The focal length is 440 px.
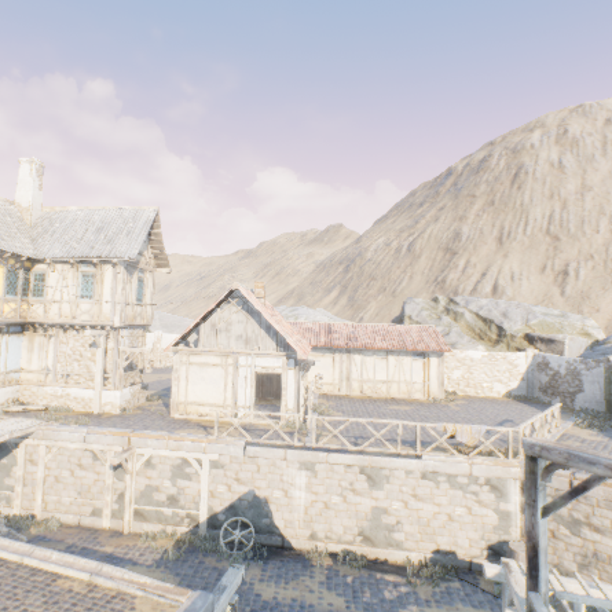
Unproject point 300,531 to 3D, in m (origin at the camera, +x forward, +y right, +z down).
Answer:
(15.60, -0.30, 7.70)

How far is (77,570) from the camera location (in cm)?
733

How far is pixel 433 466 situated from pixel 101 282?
15507 mm

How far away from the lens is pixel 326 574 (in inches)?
559

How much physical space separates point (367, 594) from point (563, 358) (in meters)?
21.1

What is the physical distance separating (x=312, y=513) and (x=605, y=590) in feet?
28.6

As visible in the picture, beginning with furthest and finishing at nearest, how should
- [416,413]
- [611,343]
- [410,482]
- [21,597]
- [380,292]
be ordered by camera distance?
[380,292] → [611,343] → [416,413] → [410,482] → [21,597]

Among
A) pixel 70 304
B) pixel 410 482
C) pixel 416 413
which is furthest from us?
pixel 416 413

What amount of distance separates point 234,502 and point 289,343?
634 cm

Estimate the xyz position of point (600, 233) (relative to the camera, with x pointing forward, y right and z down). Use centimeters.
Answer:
(5996, 3662, -940)

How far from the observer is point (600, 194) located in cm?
6655

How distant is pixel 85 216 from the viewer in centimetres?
2111

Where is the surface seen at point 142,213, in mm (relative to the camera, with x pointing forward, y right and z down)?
(21179, -8324, -4657)

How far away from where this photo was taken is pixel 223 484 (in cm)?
1573

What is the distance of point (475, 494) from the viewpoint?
15476 mm

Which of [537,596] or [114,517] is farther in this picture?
[114,517]

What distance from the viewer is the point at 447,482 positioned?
50.9ft

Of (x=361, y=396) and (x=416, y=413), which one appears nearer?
(x=416, y=413)

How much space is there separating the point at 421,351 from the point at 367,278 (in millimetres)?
49287

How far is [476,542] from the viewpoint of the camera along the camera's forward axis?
15421 millimetres

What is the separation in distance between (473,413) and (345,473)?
38.3 feet

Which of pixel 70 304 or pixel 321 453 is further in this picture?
pixel 70 304

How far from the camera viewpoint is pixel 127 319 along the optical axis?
65.7 ft
